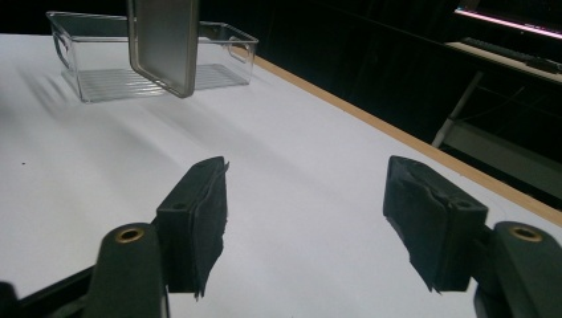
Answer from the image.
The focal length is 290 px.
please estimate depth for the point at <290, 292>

19.6 centimetres

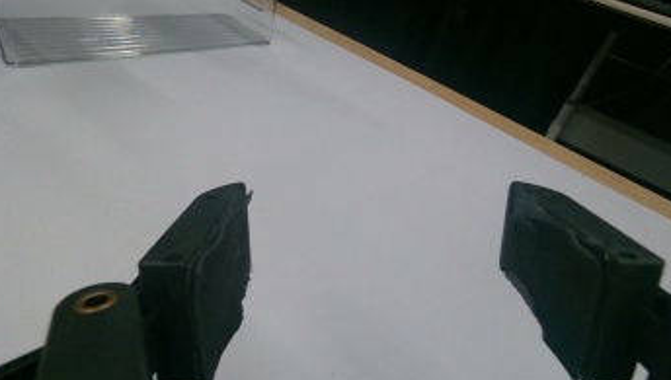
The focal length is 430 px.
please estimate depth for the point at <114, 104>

30.7 centimetres

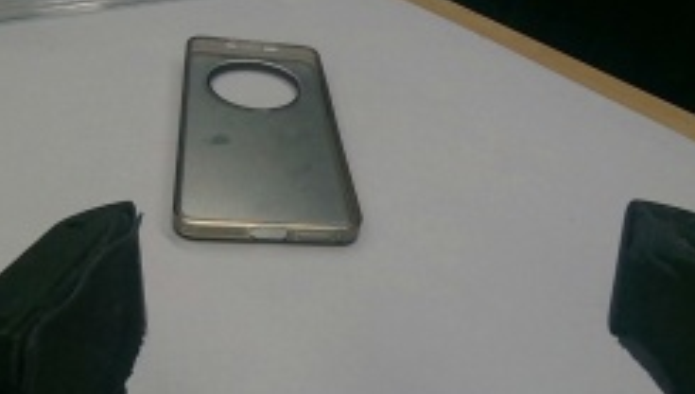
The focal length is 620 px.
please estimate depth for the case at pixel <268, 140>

30.9 centimetres

